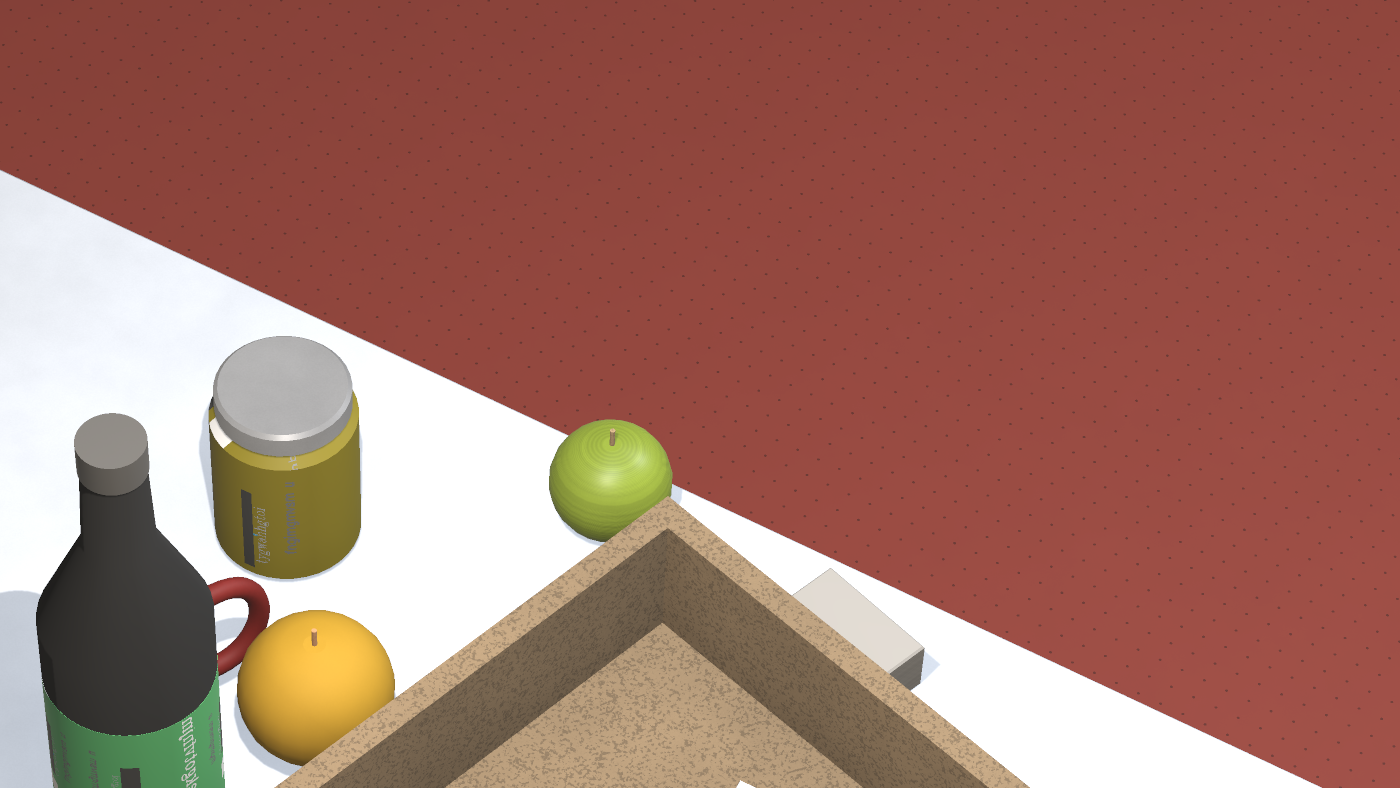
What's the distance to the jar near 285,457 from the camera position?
2.20 m
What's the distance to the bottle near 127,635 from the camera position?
1.98 m
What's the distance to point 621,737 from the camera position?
2.21 m
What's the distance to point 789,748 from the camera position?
2.21 m
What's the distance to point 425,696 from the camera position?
2.13 m
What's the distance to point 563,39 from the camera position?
3.36 m
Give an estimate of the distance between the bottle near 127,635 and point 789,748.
0.37 m
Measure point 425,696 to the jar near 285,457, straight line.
0.14 m
